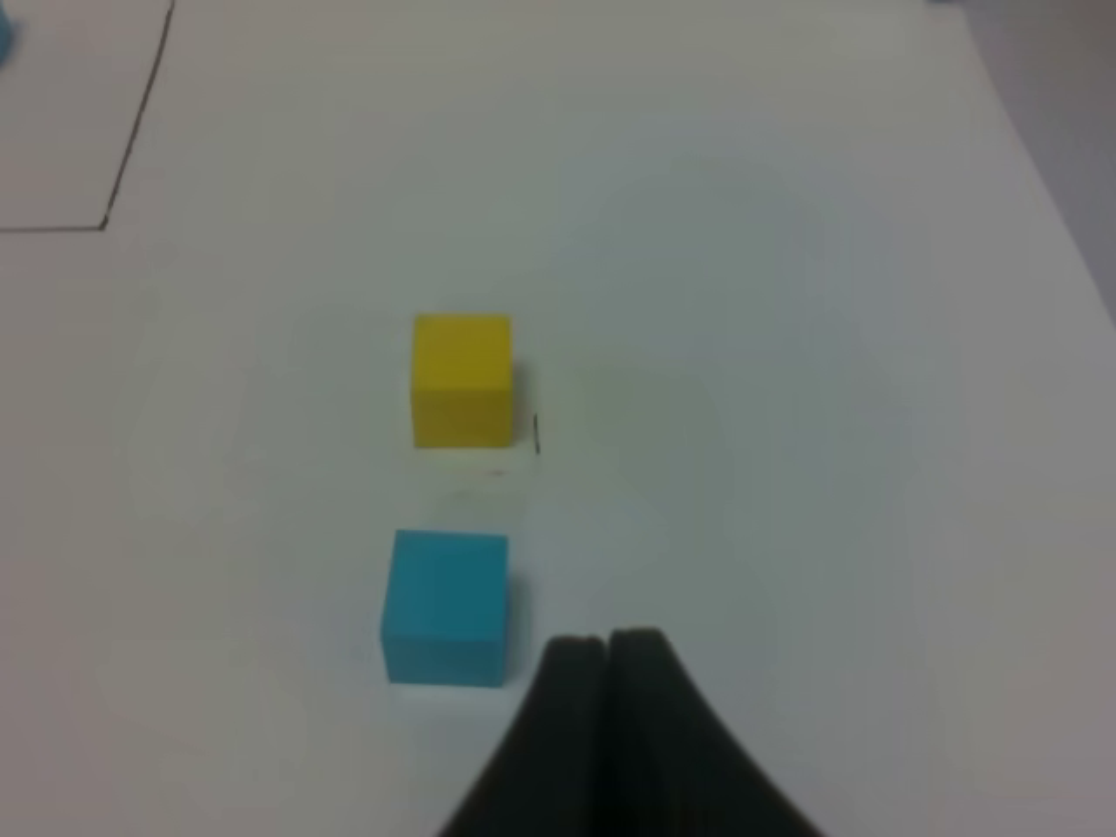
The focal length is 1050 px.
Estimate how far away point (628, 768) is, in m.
0.097
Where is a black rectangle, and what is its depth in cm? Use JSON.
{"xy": [122, 166], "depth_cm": 53.7}
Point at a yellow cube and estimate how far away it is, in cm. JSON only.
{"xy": [462, 377], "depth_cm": 41.1}
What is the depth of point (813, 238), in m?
0.528
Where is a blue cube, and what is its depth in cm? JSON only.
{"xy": [449, 604], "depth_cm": 35.1}
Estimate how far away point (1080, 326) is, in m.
0.494
